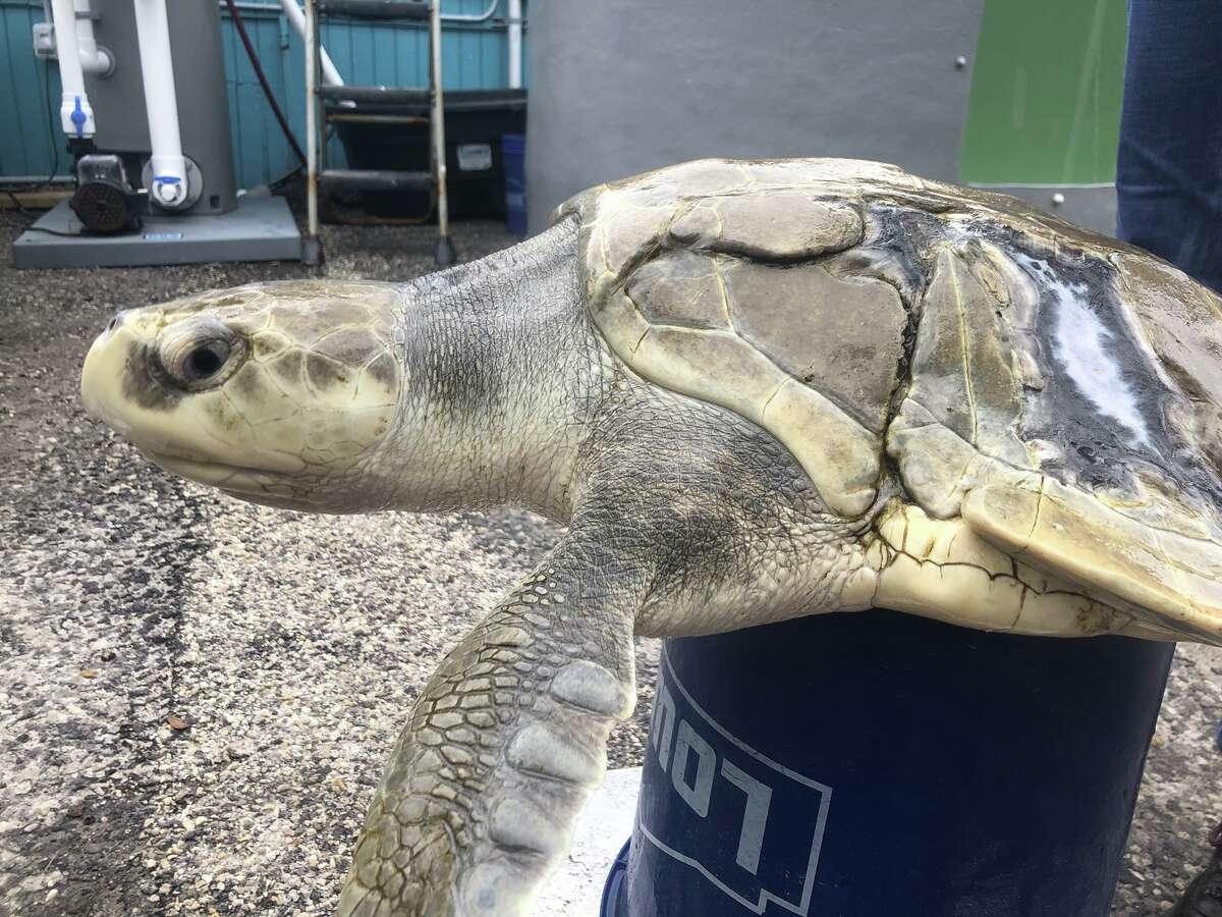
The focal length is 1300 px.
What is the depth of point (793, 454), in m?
1.94
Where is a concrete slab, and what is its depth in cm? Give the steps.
Location: (166, 238)
Edge pixels: (12, 249), (295, 231)
Size in the image = sqrt((295 - 12)**2 + (249 - 231)**2) = 284 px
Physical size ~ 93.6 cm
Distance from the camera = focal length * physical size / size in the image = 1300 * 93.6 / 284 = 428.5 cm
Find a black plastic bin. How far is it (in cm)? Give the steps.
Location: (413, 143)
Edge pixels: (335, 128), (501, 158)
Size in the image = sqrt((501 - 335)**2 + (158 - 128)**2) = 169 px
Physical size ~ 64.1 cm
Distance from the camera = focal length * physical size / size in the image = 1300 * 64.1 / 169 = 493.1 cm
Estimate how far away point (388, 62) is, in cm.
532.7
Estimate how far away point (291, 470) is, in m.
2.04
